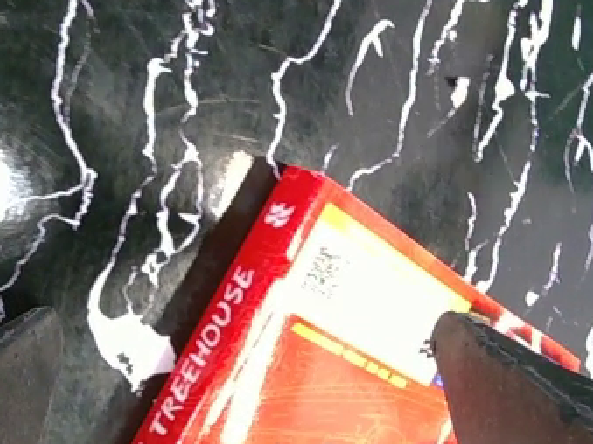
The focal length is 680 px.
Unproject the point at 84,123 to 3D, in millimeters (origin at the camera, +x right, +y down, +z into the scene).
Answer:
(-46, -21, 145)

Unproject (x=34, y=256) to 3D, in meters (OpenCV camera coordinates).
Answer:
(-0.057, 0.007, 0.145)

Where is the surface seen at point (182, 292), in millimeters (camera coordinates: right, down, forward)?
(-29, 18, 169)

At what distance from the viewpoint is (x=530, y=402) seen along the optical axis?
101mm

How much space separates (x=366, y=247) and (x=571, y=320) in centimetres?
13.8

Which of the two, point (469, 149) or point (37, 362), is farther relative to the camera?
point (469, 149)

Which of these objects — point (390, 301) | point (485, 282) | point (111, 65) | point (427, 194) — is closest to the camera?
point (111, 65)

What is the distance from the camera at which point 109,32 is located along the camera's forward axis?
5.67 inches

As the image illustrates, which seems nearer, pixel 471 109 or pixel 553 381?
pixel 553 381

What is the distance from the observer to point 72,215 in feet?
0.485

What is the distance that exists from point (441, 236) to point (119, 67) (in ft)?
0.389

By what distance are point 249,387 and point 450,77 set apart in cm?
10.9

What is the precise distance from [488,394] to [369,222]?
0.070 meters

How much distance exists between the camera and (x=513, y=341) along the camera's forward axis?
0.124 m

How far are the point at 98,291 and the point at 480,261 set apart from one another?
0.440 feet

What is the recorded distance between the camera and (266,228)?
0.172 meters

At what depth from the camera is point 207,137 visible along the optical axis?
163 mm

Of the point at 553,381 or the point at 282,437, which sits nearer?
the point at 553,381

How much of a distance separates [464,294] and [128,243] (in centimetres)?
10.3

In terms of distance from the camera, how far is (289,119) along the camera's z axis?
17.6cm

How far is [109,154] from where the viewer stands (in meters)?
0.150

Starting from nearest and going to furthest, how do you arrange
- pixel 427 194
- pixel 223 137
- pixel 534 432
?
1. pixel 534 432
2. pixel 223 137
3. pixel 427 194

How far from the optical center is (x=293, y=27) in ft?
0.561
